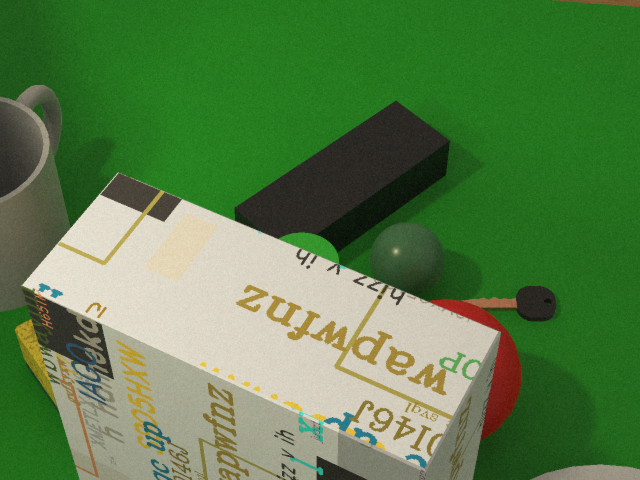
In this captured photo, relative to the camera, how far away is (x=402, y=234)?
65.1 cm

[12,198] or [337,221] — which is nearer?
[12,198]

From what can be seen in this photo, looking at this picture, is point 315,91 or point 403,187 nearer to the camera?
point 403,187

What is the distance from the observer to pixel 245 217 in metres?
0.672

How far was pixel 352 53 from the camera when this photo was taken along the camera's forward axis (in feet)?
2.607

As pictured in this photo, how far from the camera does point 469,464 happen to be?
1.584 feet

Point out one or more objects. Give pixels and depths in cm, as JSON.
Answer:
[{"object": "ball", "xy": [408, 258], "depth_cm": 64.5}, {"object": "key", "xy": [523, 303], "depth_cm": 66.8}]

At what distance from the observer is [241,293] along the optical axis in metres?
0.438

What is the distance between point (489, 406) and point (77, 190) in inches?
11.01

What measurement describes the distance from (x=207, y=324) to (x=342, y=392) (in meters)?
0.053

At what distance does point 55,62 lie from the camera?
0.789 m

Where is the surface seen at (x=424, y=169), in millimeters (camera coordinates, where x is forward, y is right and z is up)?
(707, 58, 39)

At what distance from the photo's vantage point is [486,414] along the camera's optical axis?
578 millimetres

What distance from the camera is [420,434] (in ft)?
1.322

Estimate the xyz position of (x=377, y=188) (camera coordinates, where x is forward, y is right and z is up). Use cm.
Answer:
(68.5, 3.1, 2.8)

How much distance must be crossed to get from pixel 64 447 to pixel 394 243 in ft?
0.633

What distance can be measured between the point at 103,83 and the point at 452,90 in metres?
0.214

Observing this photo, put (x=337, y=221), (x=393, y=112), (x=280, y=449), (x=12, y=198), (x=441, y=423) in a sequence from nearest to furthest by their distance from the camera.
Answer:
(x=441, y=423), (x=280, y=449), (x=12, y=198), (x=337, y=221), (x=393, y=112)
